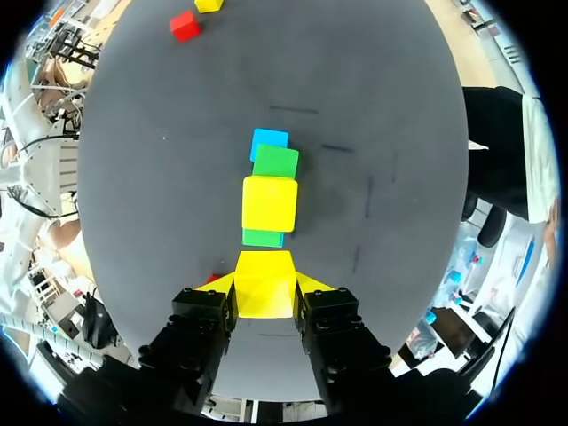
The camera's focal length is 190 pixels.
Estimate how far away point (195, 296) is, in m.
0.066
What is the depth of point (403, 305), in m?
0.229
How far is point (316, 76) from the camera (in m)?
0.166
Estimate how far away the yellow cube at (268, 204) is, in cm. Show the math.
Physical span ~ 3.1 cm
Edge pixels: (266, 230), (271, 176)
Span in the image = sqrt((271 - 266)**2 + (230 - 176)**2) = 54 px
Distance = focal length * physical span / span in the image = 190 * 3.1 / 54 = 10.9 cm
